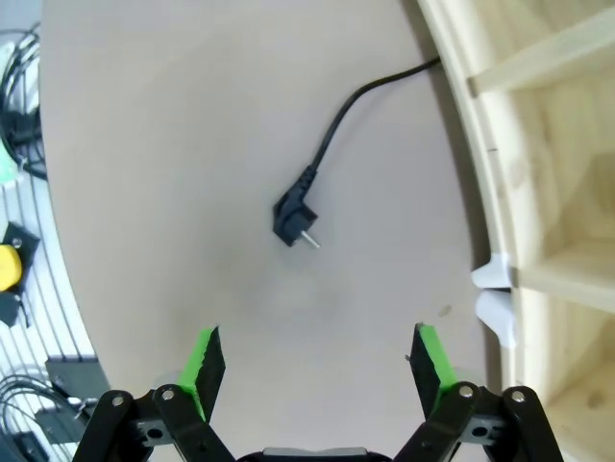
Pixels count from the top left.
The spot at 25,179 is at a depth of thirty-seven centimetres.
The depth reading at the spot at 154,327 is twenty-nine centimetres.
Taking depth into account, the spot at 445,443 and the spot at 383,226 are twenty-seven centimetres apart.
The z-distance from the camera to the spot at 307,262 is thirty-two centimetres.
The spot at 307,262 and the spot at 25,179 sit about forty-two centimetres from each other.
